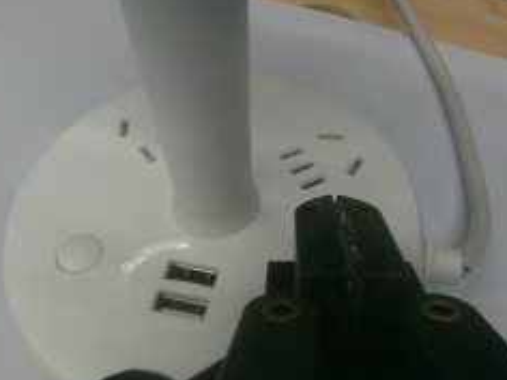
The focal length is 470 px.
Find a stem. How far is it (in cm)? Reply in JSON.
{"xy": [187, 84], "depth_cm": 8.8}
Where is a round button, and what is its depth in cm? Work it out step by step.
Pixel: (78, 252)
Opposite edges: (56, 254), (102, 254)
Size in the image = 102 - 56 = 46 px
Real size ≈ 1.2 cm
Depth = focal length × real size / size in the image = 470 × 1.2 / 46 = 12.3 cm
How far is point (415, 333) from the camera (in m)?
0.068
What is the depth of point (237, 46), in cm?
8.6
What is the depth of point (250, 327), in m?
0.070
